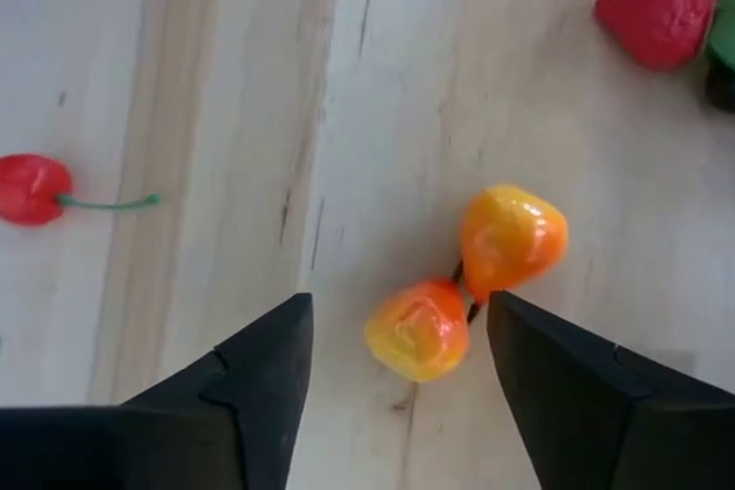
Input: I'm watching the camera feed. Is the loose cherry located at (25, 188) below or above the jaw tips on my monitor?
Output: The loose cherry located at (25, 188) appears above the jaw tips in the photo.
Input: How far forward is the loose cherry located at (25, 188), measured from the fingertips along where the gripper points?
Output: Something like 1.8 inches.
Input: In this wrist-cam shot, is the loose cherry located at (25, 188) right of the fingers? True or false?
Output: False
